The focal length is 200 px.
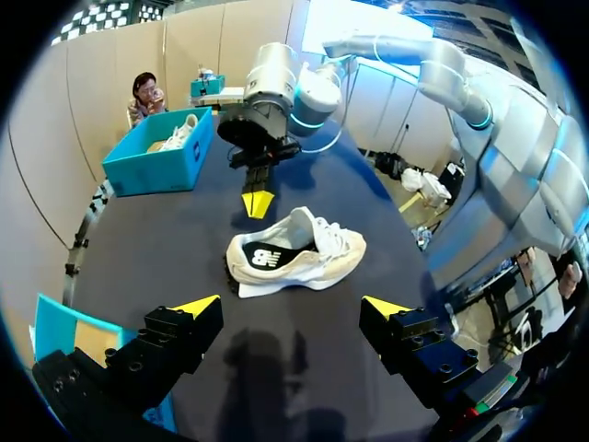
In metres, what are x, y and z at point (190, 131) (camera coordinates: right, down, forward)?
(-0.347, -0.320, 0.537)

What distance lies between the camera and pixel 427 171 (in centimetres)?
239.8

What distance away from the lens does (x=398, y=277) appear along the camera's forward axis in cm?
41.7

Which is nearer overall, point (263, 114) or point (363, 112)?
point (263, 114)

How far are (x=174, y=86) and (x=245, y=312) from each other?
283.7 centimetres

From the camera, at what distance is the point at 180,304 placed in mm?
308

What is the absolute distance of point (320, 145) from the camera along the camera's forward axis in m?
0.771

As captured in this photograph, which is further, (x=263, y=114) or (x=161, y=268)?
(x=161, y=268)

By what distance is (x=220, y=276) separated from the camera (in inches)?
14.26

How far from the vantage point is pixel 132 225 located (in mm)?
393

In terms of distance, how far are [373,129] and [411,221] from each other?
122.9cm

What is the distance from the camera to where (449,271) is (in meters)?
0.612

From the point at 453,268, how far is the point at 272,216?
2.486 feet

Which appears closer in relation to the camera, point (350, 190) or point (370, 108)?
point (350, 190)

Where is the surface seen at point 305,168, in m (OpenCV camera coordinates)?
(0.042, -0.196, 0.642)

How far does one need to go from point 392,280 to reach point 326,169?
425 millimetres

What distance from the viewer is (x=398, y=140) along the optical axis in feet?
6.973
